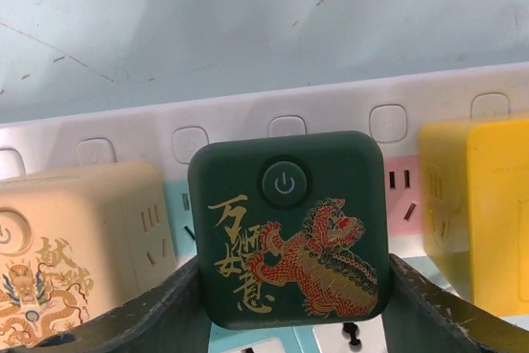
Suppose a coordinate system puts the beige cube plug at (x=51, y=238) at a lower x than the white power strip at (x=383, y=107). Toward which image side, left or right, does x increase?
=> Right.
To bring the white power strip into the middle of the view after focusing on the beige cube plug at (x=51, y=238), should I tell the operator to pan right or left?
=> Right.
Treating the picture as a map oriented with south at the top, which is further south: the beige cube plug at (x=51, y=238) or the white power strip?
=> The white power strip.
